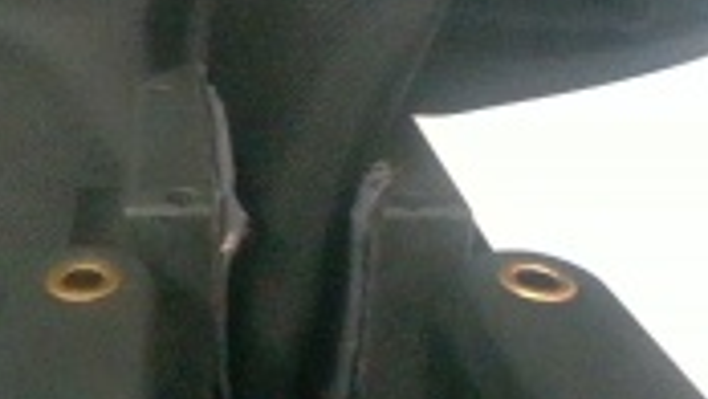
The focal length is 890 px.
The 3D distance between the spot at pixel (67, 116) and the spot at pixel (201, 221) comes to 0.046 m.
Measured point to point, the spot at pixel (685, 181) and the spot at pixel (343, 30) are 0.112 m apart.
The depth of the spot at pixel (201, 221) is 0.072 m.
The spot at pixel (181, 79) lies at roughly 0.094 m from the camera.
In the comparison between the spot at pixel (522, 348) and the spot at pixel (343, 30), the closer to the camera is the spot at pixel (522, 348).
The distance from the camera to the spot at pixel (380, 59) is 0.092 m.
Comparing the spot at pixel (67, 116) with the spot at pixel (685, 181), the object at greater depth is the spot at pixel (685, 181).
